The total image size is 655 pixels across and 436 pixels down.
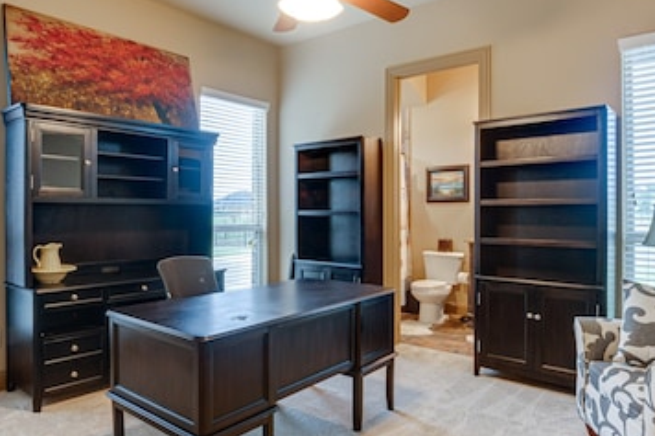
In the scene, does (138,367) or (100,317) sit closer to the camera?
(138,367)

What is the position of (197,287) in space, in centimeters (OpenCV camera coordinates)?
(-84, 45, 323)

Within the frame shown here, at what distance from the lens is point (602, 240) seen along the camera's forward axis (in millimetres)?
3419

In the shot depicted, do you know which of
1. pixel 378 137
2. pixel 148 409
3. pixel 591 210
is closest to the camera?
pixel 148 409

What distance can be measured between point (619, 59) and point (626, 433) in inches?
98.0

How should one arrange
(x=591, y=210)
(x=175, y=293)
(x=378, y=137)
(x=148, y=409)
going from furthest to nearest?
(x=378, y=137) > (x=591, y=210) > (x=175, y=293) > (x=148, y=409)

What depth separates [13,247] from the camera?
10.7 ft

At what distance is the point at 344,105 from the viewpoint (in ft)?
16.5

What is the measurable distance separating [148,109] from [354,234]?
2.21 meters

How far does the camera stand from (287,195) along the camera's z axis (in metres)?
5.44

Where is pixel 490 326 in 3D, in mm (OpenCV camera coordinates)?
(1189, 798, 3840)

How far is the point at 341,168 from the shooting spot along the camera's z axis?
5.03m

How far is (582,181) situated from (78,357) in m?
3.63

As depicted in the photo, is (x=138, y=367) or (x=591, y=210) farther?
(x=591, y=210)

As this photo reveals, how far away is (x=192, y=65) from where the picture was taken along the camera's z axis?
182 inches

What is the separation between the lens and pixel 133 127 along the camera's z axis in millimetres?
3686

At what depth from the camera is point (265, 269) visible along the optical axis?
5371mm

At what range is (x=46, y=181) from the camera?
3.29m

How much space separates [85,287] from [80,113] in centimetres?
118

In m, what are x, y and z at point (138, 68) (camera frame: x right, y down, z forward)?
(-1.57, -1.23, 4.10)

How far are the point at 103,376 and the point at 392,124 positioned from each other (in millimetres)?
3179

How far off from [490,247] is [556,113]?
1.08 metres
